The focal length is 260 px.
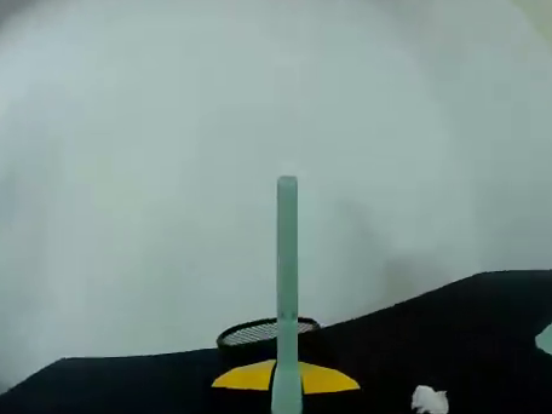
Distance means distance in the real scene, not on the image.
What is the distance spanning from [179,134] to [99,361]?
47.3 cm

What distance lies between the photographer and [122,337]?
377 millimetres

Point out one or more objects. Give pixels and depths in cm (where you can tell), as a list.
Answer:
- black tabletop (472,346): 21.5 cm
- pale green broom handle (286,286)

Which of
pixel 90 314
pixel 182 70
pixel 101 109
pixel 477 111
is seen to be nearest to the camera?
pixel 90 314

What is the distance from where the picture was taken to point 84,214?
40.4 centimetres

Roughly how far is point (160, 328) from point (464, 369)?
18.99 inches

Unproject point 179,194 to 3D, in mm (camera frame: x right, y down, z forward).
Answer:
(-181, -28, 460)

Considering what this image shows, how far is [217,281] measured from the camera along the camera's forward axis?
0.445 meters

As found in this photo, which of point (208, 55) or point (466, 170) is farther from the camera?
point (466, 170)

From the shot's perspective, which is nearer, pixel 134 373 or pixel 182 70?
pixel 134 373

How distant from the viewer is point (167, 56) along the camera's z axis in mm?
512

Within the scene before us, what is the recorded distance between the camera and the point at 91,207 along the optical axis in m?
0.411

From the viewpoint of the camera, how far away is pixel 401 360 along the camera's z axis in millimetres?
249

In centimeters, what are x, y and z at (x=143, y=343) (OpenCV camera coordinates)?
(-25.7, 24.6, 38.6)

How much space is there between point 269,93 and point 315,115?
0.382 feet

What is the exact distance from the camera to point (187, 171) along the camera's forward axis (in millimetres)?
471

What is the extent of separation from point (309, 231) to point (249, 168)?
0.171 meters

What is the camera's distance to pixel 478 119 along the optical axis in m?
0.596
